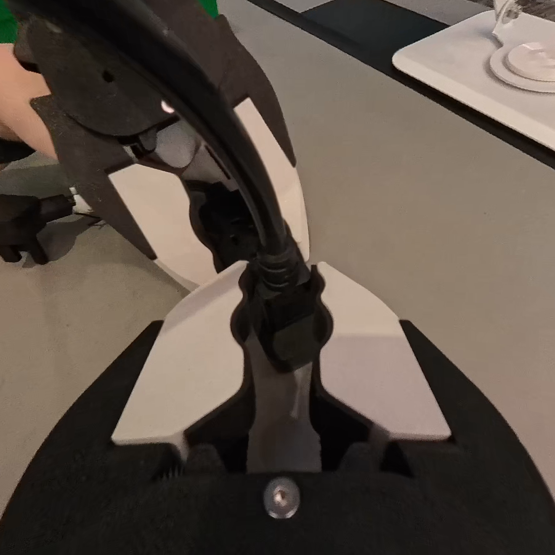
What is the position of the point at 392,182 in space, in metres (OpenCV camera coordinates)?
(0.085, -0.070, 0.224)

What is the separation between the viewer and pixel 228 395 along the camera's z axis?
7.1 centimetres

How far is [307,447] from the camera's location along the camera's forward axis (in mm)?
141

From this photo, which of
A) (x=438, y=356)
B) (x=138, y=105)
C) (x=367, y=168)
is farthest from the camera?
(x=367, y=168)

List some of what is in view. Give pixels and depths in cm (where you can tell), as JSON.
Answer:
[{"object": "power cord", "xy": [166, 48]}, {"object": "white stand", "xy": [530, 88], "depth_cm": 25.0}, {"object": "plug", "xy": [287, 325], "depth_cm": 13.5}]

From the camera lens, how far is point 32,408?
16.8 centimetres

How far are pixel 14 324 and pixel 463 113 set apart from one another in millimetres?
368

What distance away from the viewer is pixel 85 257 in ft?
0.729

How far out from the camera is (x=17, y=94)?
0.161 metres

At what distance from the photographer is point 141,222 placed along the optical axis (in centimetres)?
14.1

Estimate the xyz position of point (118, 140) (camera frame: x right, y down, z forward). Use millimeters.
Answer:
(-69, -60, 138)

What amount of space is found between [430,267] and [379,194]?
6.8cm

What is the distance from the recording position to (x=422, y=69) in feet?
0.950

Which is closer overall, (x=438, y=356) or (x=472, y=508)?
(x=472, y=508)

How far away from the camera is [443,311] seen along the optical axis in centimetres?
16.7

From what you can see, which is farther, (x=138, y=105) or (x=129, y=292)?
(x=129, y=292)

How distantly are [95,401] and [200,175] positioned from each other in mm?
209

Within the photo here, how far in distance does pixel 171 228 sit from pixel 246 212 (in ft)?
0.181
